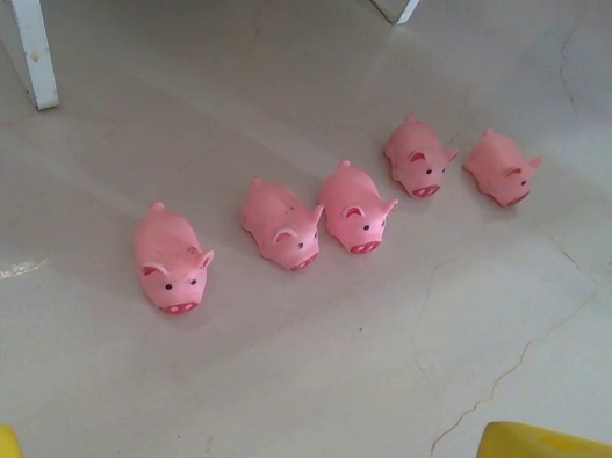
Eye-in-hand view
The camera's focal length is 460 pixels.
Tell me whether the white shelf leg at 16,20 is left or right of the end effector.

Left

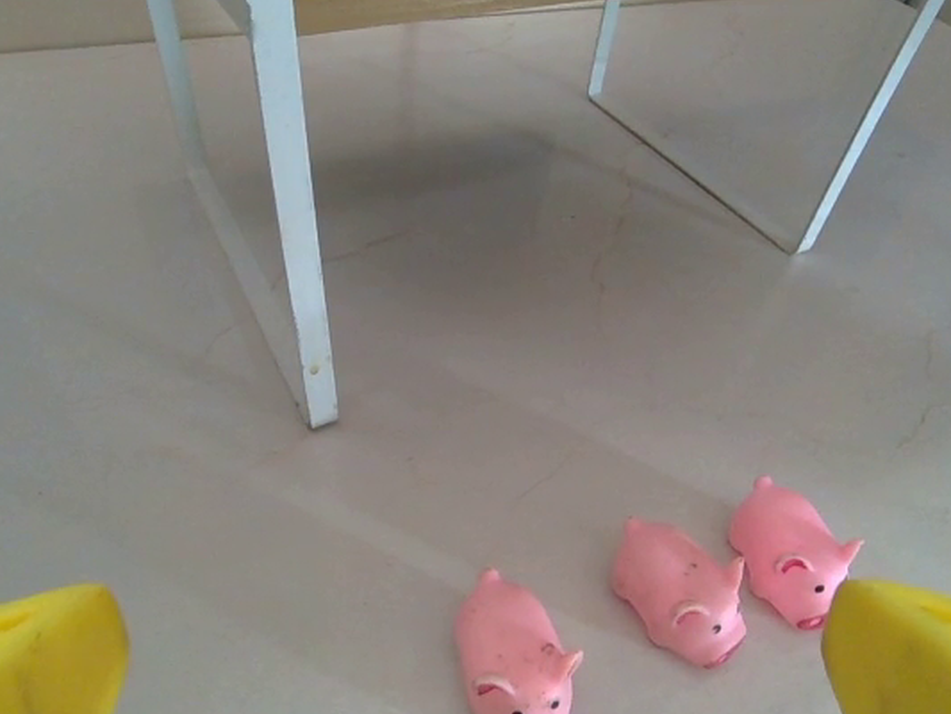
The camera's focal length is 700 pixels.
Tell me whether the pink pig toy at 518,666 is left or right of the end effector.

Right

